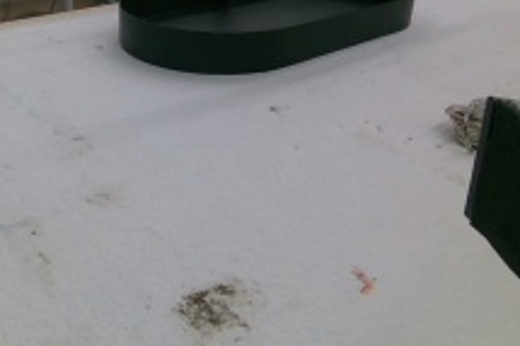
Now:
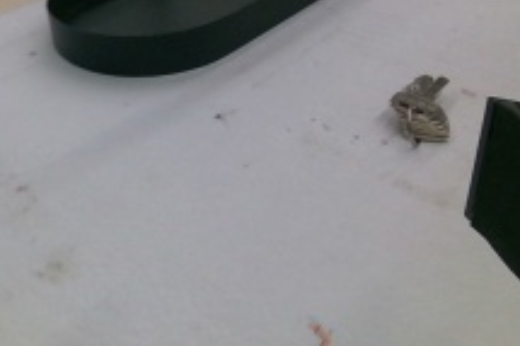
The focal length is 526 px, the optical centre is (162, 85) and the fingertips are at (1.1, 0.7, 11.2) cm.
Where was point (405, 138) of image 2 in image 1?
[460, 145]
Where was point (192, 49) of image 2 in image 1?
[253, 55]
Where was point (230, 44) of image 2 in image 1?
[288, 58]
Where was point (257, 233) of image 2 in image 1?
[304, 196]
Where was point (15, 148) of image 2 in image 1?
[75, 110]
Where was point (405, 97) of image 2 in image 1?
[462, 108]
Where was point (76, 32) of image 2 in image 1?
[146, 27]
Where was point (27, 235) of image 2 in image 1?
[79, 171]
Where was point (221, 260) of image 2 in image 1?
[266, 212]
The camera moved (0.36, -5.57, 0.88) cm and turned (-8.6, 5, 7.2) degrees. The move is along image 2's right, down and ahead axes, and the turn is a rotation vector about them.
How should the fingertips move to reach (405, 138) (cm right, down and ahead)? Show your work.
Match in image 1: (460, 145)
Lens distortion: small
With the camera's turn undone = (460, 145) rotated by (8.6, -5, -7.2) degrees = (402, 32)
Parallax in y = 32 - 138 = -106 px
Pixels from centre = 32 - 85 = -53 px
Depth = (focal length * move down - pixels from centre * move ahead) / parallax = (526 * (-5.57) - (-53) * 0.88) / (-106) = (-2929.82 - (-46.64)) / (-106) = -2883.18 / (-106) = 27.2 cm
Right of the camera = (x - centre x) * depth / focal length = (405 - 162) * 27.2 / 526 = 12.6 cm
Down from the camera = (y - centre y) * depth / focal length = (138 - 85) * 27.2 / 526 = 2.7 cm
Offset = (right, down, depth) - fingertips = (12.6, 2.7, 27.2) - (1.1, 0.7, 11.2) = (11.5, 2.0, 16.0) cm
Between the fingers? no
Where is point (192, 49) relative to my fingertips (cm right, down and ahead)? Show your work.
Match in image 1: (253, 55)
Lens distortion: small
With the camera's turn undone = (253, 55) rotated by (8.6, -5, -7.2) degrees = (198, -33)
Parallax in y = -33 - 49 = -82 px
Pixels from centre = -33 - 85 = -118 px
Depth = (focal length * move down - pixels from centre * move ahead) / parallax = (526 * (-5.57) - (-118) * 0.88) / (-82) = (-2929.82 - (-103.84)) / (-82) = -2825.98 / (-82) = 34.5 cm
Right of the camera = (x - centre x) * depth / focal length = (192 - 162) * 34.5 / 526 = 2.0 cm
Down from the camera = (y - centre y) * depth / focal length = (49 - 85) * 34.5 / 526 = -2.4 cm
Offset = (right, down, depth) - fingertips = (2.0, -2.4, 34.5) - (1.1, 0.7, 11.2) = (0.9, -3.1, 23.3) cm
Between the fingers? no
